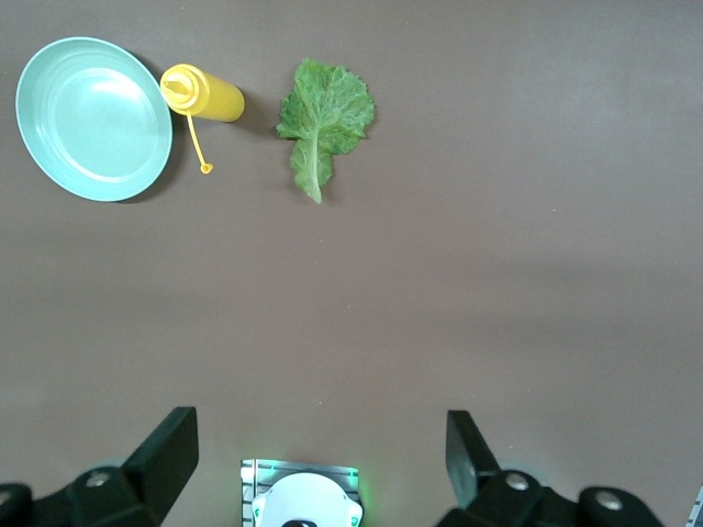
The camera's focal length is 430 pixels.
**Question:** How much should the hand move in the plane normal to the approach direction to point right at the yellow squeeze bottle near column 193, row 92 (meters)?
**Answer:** The alignment correction needed for the yellow squeeze bottle near column 193, row 92 in the gripper frame is 0.142 m to the left and 0.197 m up.

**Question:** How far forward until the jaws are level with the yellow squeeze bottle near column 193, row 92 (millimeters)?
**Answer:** 272 mm ahead.

